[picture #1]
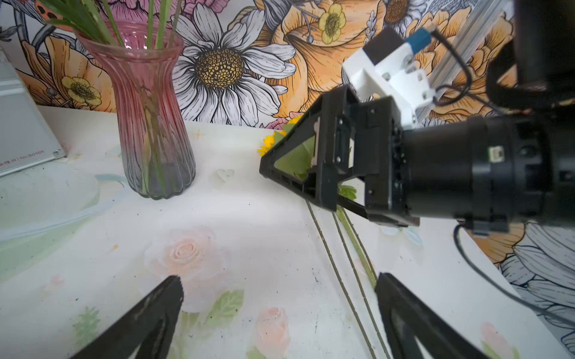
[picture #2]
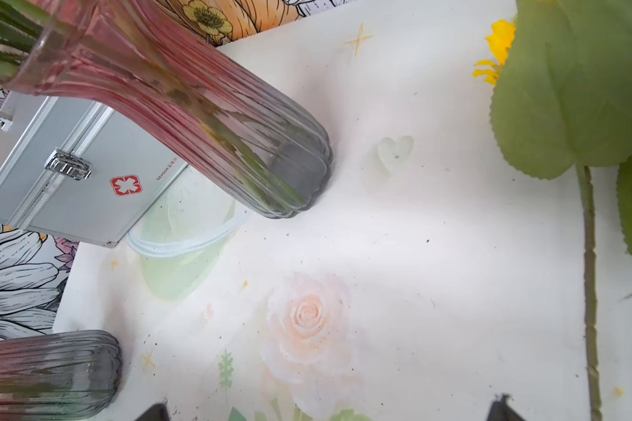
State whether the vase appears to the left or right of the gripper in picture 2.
left
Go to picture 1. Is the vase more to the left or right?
left
